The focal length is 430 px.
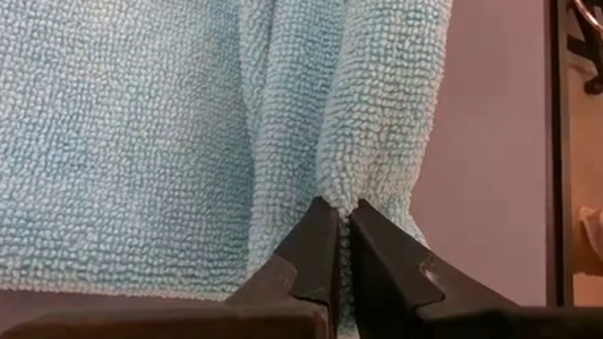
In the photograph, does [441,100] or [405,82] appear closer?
[405,82]

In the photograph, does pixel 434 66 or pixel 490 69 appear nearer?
pixel 434 66

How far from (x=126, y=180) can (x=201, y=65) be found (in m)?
0.04

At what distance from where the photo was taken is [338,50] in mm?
118

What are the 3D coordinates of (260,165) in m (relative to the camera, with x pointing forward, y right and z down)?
(0.118, -0.011, -0.001)

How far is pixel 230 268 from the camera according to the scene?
0.12 meters

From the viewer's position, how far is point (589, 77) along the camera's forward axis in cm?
140.1

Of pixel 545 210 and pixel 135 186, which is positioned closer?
pixel 135 186

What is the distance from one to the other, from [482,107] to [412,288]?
0.14 metres

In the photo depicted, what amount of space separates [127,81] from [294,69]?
0.156 feet

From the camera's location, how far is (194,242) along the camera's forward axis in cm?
12.1

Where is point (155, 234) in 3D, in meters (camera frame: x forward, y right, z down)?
(0.117, -0.040, 0.017)

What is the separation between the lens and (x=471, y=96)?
7.00 inches

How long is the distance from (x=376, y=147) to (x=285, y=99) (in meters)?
0.03

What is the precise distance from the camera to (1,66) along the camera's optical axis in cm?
10.8

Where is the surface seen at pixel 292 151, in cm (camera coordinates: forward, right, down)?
(11.5, -0.3, -0.5)

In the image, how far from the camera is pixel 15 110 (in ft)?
0.35

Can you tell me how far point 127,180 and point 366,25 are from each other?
7.7 cm

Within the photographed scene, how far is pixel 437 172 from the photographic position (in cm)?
16.4

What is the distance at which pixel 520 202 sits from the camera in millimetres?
183

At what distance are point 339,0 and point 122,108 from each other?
0.07 m

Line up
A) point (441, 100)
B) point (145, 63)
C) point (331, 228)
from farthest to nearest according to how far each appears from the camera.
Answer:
point (441, 100) → point (145, 63) → point (331, 228)

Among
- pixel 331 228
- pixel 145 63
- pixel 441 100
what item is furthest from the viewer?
pixel 441 100
